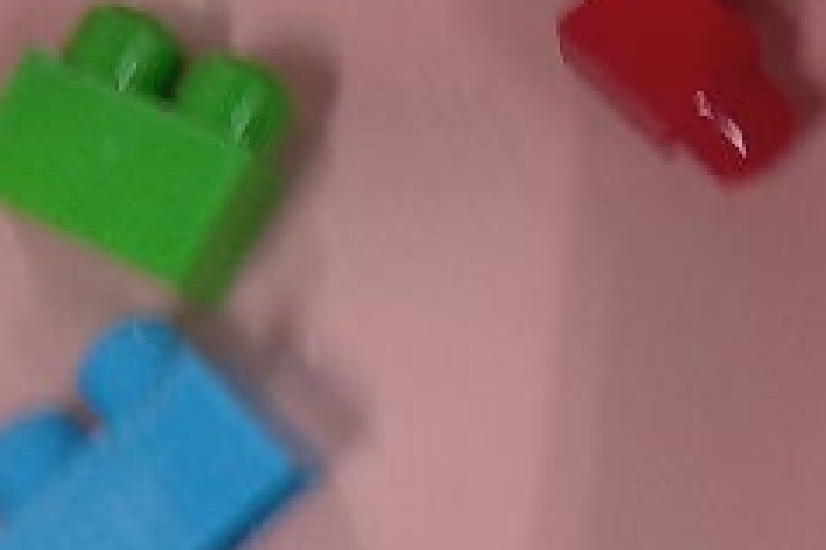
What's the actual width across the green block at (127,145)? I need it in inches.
2.7 inches
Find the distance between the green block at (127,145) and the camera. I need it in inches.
15.4 inches
